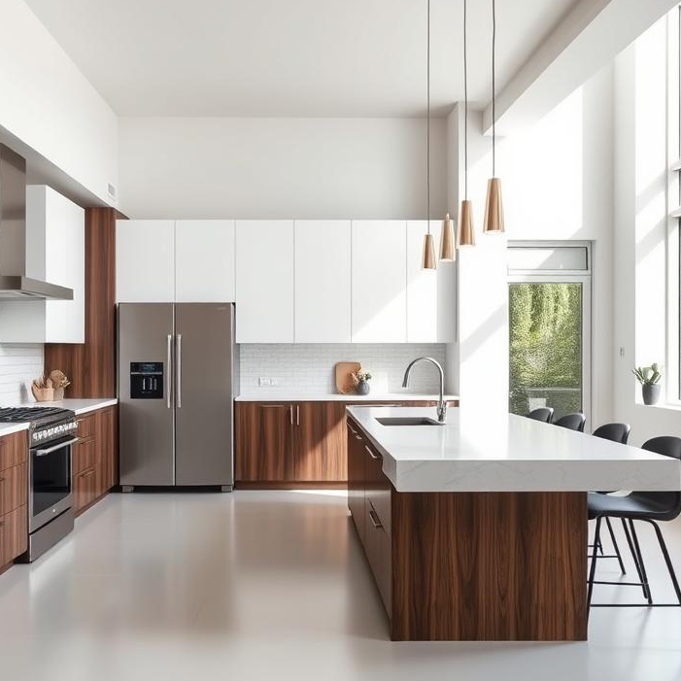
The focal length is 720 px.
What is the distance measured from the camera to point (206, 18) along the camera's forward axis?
4.93 meters

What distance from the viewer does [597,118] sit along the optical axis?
7.04m

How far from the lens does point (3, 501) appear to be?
12.7 ft

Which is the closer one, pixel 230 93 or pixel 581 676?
pixel 581 676

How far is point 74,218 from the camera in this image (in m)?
6.06

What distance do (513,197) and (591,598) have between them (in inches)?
168

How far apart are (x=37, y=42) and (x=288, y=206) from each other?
111 inches

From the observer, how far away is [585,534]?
311 centimetres

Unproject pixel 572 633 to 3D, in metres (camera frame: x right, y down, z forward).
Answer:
(1.00, 1.27, 3.12)

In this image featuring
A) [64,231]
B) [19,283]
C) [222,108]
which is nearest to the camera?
[19,283]

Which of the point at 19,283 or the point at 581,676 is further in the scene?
the point at 19,283

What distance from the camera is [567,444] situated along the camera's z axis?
3234 mm

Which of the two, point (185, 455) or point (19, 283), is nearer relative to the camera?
point (19, 283)

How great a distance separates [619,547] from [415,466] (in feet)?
8.73

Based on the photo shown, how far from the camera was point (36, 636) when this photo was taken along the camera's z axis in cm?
308

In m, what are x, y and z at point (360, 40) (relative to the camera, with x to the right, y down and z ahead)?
(0.14, -2.20, 5.36)

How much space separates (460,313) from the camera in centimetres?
664

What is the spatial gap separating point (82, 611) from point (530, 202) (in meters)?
5.41

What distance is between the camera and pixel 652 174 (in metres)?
6.51

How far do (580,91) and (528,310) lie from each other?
213 cm

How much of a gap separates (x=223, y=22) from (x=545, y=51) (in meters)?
2.29

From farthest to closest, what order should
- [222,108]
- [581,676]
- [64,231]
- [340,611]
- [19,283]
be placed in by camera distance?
[222,108]
[64,231]
[19,283]
[340,611]
[581,676]

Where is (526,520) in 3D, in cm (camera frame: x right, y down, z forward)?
(80, 78, 313)
